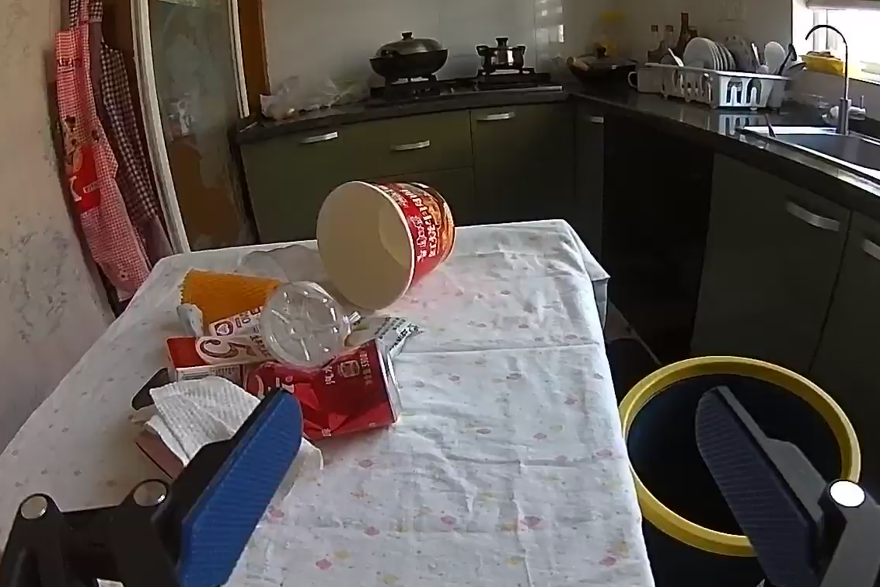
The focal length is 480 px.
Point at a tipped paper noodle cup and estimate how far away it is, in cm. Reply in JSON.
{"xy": [383, 245], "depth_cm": 46.8}
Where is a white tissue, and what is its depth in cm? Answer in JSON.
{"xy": [197, 412], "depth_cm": 24.6}
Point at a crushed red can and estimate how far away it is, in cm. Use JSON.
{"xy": [340, 393], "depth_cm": 30.5}
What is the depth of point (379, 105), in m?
1.660
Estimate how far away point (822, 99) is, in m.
1.046
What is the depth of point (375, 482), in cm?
29.0
